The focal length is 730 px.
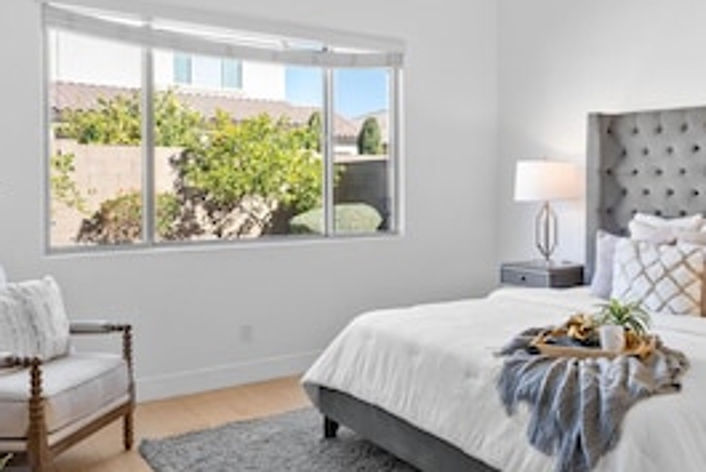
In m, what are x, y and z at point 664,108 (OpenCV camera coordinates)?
(1.84, -0.76, 4.07)

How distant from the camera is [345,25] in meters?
4.66

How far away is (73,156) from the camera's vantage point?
13.6 ft

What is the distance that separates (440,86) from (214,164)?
5.37 feet

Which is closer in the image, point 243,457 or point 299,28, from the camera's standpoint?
point 243,457

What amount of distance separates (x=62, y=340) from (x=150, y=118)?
1.40 metres

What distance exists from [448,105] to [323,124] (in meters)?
0.92

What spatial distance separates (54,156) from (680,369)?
3.28 metres

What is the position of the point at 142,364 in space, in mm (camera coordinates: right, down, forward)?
(-1092, 671, 4218)

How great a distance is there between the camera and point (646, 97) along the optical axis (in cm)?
419

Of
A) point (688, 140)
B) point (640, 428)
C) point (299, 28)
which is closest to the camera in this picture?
point (640, 428)

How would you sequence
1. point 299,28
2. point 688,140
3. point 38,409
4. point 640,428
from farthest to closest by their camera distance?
point 299,28 > point 688,140 > point 38,409 > point 640,428

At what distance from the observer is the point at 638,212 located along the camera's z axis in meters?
4.17

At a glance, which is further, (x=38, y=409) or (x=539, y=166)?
(x=539, y=166)

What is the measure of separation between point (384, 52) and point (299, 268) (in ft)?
5.00

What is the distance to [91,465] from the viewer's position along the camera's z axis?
3.38 metres

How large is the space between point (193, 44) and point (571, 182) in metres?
2.38

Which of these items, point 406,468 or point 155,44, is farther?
point 155,44

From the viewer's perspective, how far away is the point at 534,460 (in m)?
2.18

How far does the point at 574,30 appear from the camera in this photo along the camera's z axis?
15.2ft

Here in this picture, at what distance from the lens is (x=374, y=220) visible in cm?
503

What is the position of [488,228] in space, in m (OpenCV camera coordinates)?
(1.03, -0.07, 5.36)

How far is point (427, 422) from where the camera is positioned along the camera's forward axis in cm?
265
